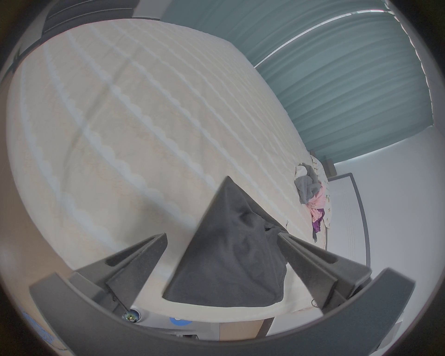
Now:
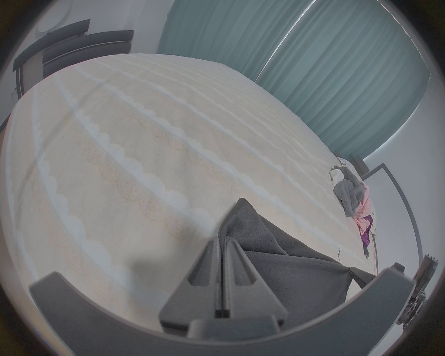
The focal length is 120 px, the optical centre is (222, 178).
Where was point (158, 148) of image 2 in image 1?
[186, 134]
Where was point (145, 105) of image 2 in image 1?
[172, 93]
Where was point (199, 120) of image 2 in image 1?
[209, 114]
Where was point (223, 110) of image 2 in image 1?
[225, 105]
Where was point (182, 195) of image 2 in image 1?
[200, 165]
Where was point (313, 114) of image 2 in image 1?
[301, 112]
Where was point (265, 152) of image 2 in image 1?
[248, 144]
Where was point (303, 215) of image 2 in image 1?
[264, 191]
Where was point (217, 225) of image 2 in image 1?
[216, 184]
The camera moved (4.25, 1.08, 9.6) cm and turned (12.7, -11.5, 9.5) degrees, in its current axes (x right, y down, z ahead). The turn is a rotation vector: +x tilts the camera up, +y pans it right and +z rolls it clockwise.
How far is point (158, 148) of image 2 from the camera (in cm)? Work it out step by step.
In image 1: (186, 134)
Lens distortion: too large to triangulate
Estimated depth ≈ 12.4 cm
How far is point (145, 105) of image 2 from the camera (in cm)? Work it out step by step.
In image 1: (172, 93)
Lens distortion: too large to triangulate
Estimated depth ≈ 15.1 cm
